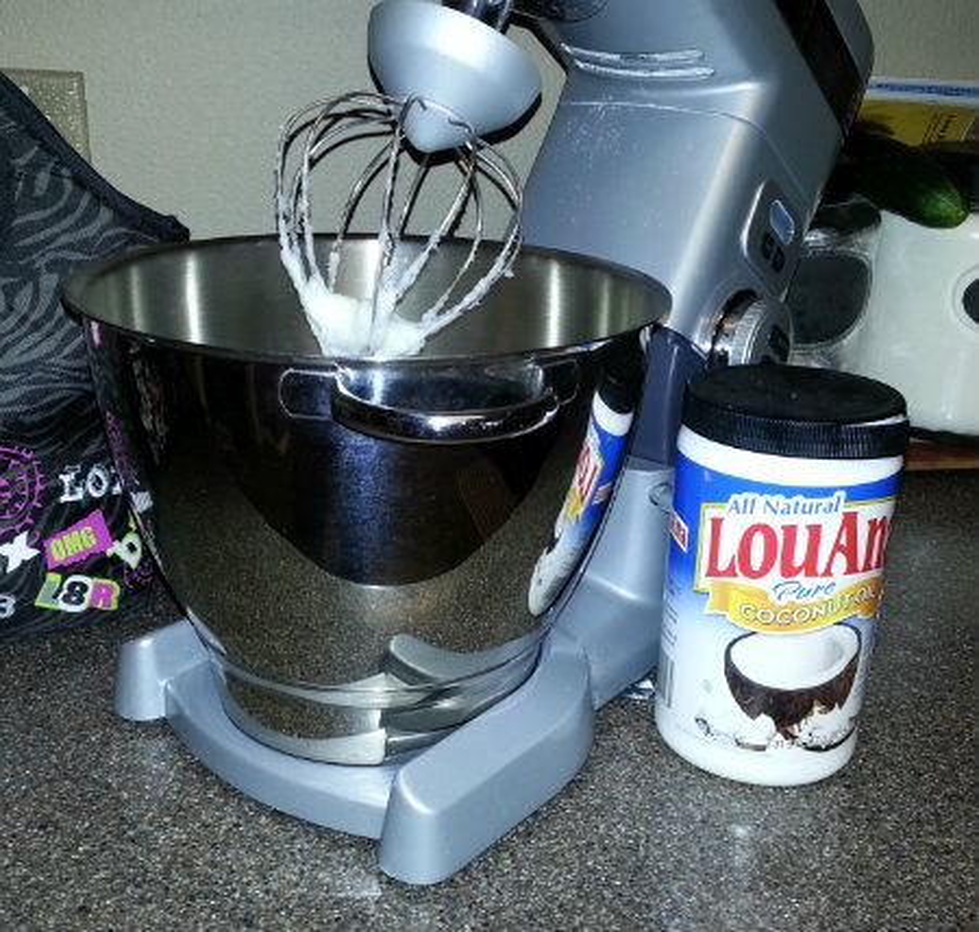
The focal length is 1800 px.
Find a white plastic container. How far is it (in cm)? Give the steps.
Pixel: (777, 567)
Edges: (747, 780), (803, 371)
Size in pixels = √((803 − 747)² + (780 − 371)²) = 413 px
Actual size ≈ 16.5 cm
Depth = focal length × actual size ÷ size in pixels = 1800 × 16.5 ÷ 413 = 71.9 cm
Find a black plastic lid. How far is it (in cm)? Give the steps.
Pixel: (797, 412)
Edges: (684, 399), (908, 425)
Size in pixels = √((908 − 684)² + (425 − 399)²) = 226 px
Actual size ≈ 8.8 cm
Depth = focal length × actual size ÷ size in pixels = 1800 × 8.8 ÷ 226 = 70.1 cm
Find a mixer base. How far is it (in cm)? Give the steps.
Pixel: (386, 795)
Edges: (116, 708), (568, 778)
Size in pixels = √((568 − 116)² + (778 − 708)²) = 457 px
Actual size ≈ 18.2 cm
Depth = focal length × actual size ÷ size in pixels = 1800 × 18.2 ÷ 457 = 71.7 cm
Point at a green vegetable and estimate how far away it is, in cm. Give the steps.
Pixel: (901, 179)
Edges: (845, 149), (967, 216)
Size in pixels = √((967 − 845)² + (216 − 149)²) = 139 px
Actual size ≈ 7.8 cm
Depth = focal length × actual size ÷ size in pixels = 1800 × 7.8 ÷ 139 = 101.0 cm
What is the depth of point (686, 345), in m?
0.791
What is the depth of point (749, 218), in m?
0.810
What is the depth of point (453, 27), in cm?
69.0
